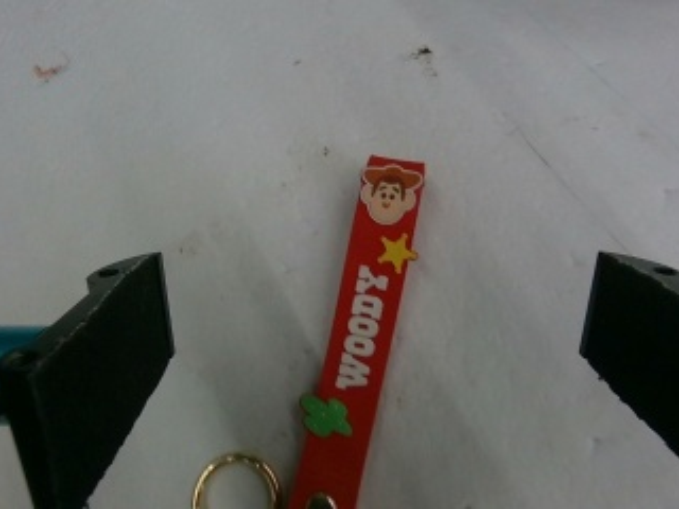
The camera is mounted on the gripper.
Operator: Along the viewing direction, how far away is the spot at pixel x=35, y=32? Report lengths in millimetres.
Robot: Its depth is about 172 millimetres.
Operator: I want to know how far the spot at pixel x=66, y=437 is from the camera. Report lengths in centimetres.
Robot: Looks like 6.1 centimetres.
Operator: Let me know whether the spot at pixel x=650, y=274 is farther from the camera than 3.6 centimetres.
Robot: yes
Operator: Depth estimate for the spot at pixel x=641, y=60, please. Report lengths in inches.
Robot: Maybe 6.0 inches.
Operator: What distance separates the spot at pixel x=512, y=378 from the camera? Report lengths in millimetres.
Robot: I'd estimate 125 millimetres.
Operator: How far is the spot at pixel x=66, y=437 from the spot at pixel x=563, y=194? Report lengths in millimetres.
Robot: I'd say 138 millimetres.
